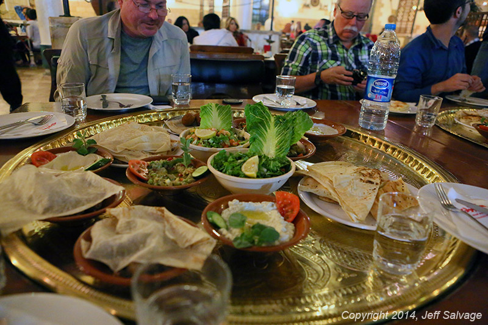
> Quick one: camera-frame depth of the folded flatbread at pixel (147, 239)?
46.5 centimetres
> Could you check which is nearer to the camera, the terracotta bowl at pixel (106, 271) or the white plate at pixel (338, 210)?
The terracotta bowl
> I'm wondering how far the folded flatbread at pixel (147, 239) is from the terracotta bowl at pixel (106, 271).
5.5 centimetres
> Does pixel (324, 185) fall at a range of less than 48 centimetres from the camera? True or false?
False
